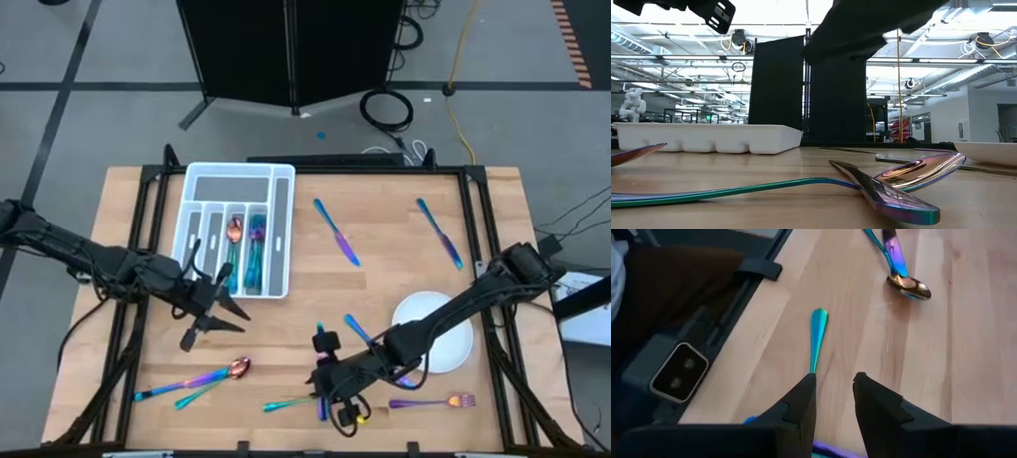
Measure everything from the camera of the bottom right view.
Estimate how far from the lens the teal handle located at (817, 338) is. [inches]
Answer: 8.6 in
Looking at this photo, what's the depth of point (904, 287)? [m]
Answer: 0.235 m
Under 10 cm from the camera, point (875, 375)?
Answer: no
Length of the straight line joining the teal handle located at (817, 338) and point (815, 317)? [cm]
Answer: 2.7 cm
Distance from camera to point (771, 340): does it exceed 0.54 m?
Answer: no
